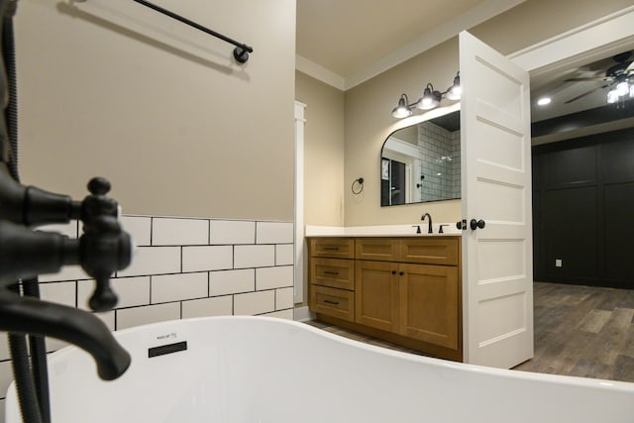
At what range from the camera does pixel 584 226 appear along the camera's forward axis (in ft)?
16.2

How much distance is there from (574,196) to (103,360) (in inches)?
253

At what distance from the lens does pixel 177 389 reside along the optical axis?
2.89ft

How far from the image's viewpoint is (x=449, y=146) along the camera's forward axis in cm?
275

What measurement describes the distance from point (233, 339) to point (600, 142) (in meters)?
6.16

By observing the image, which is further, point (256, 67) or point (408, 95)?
point (408, 95)

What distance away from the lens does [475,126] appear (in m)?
1.87

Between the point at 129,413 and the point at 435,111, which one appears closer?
the point at 129,413

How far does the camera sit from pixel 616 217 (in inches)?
183

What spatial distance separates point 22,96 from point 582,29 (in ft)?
9.23

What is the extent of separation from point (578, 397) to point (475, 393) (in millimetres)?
172

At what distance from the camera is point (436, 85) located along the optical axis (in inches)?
108

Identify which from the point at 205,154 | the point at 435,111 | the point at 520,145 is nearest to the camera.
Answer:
the point at 205,154

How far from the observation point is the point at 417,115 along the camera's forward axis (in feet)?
9.55

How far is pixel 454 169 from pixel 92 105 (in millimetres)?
2539

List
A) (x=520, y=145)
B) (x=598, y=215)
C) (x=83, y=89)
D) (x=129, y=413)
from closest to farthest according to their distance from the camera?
1. (x=129, y=413)
2. (x=83, y=89)
3. (x=520, y=145)
4. (x=598, y=215)

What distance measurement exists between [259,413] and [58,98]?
105 centimetres

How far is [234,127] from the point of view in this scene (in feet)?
3.95

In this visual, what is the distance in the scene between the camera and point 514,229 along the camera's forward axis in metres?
2.06

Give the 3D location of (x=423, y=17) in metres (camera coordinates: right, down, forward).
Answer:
(0.86, -1.56, 2.58)

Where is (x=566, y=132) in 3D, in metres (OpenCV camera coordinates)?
(3.75, -1.19, 4.84)

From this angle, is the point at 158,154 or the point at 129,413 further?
the point at 158,154

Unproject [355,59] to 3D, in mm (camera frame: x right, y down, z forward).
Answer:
(380, -1512, 3203)
